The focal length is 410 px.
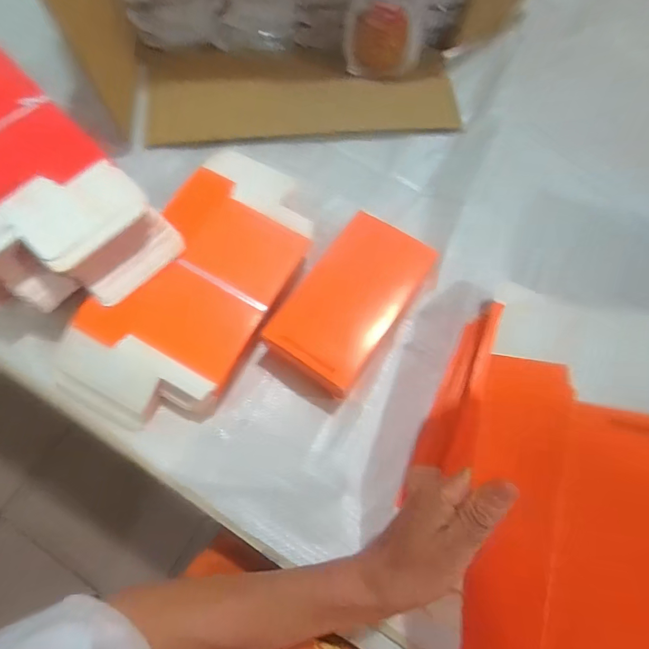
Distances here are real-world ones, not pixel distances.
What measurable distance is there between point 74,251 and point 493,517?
0.36 m

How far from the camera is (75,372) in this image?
0.39 m

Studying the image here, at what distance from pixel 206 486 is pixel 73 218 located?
262 mm

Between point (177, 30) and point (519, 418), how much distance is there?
591mm

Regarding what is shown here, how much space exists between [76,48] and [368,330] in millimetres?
390

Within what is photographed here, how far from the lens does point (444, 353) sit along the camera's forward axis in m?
0.43

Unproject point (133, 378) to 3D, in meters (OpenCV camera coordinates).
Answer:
(-0.174, 0.049, 0.375)

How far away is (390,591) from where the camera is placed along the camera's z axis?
0.24 meters

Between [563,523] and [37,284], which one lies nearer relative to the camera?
[563,523]

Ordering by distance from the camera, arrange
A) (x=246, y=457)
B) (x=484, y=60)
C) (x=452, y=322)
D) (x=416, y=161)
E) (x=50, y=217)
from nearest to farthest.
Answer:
(x=50, y=217)
(x=246, y=457)
(x=452, y=322)
(x=416, y=161)
(x=484, y=60)

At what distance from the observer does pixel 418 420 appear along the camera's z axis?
40.8 centimetres

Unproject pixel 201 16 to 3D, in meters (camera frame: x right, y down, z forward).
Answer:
(-0.150, -0.376, 0.502)

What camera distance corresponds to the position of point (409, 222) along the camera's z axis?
0.47 metres

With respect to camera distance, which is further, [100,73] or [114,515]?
[114,515]

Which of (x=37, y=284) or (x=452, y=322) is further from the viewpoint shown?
(x=452, y=322)

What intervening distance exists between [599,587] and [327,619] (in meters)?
0.15

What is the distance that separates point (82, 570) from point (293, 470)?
0.79 metres

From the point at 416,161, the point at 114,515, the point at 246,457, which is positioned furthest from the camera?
the point at 114,515

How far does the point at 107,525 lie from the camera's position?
93.3 centimetres

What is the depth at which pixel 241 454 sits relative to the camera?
0.39m

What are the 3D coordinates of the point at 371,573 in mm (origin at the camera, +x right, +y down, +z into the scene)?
(28, 150, 247)

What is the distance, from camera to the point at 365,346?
406mm

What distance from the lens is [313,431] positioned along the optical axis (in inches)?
15.56
